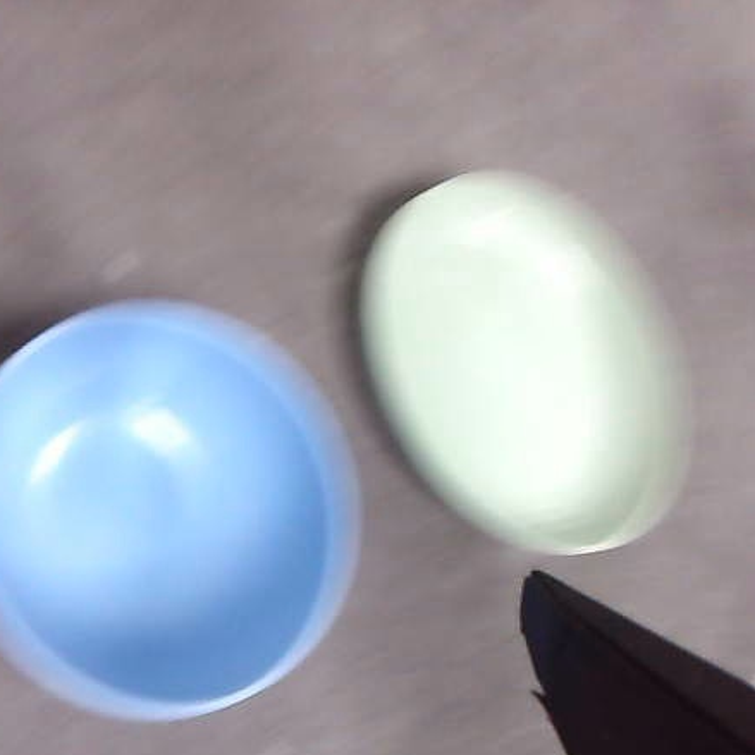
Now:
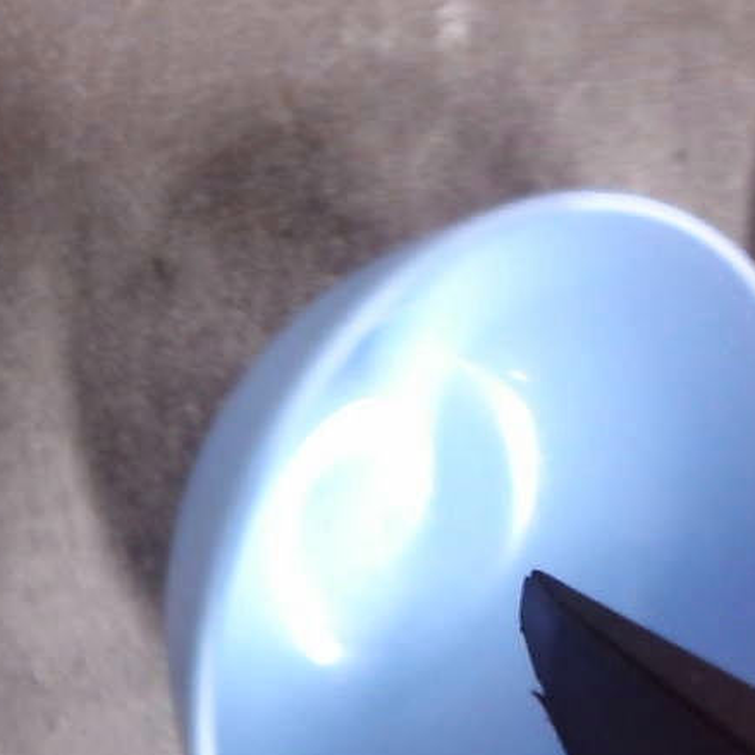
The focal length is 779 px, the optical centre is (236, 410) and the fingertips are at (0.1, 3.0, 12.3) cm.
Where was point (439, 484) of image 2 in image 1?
[144, 473]
